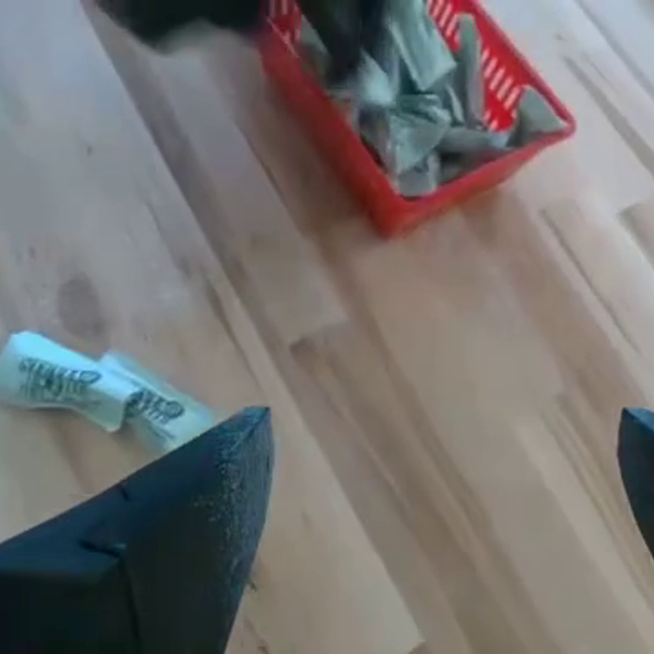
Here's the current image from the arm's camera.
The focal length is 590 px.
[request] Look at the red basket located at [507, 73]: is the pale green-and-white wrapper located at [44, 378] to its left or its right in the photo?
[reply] left
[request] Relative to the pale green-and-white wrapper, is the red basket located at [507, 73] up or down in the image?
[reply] up
